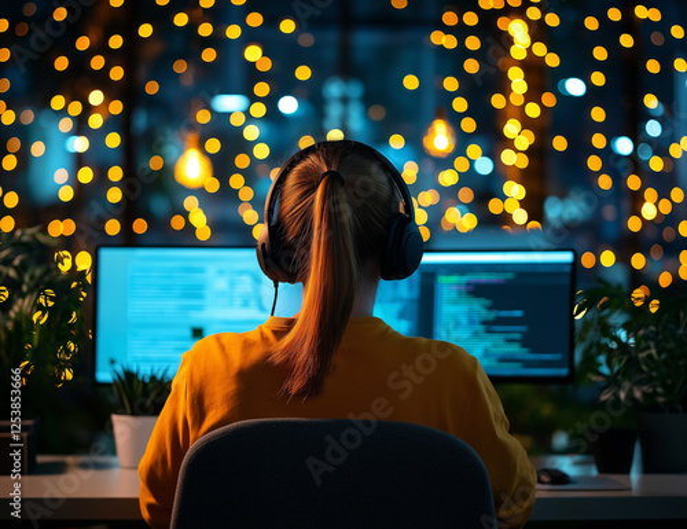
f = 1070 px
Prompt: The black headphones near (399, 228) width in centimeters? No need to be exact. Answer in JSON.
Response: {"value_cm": 19}

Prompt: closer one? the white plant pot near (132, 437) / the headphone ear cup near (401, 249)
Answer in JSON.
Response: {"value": "headphone ear cup"}

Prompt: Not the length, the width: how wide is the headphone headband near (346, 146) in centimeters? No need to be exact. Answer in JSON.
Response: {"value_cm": 15}

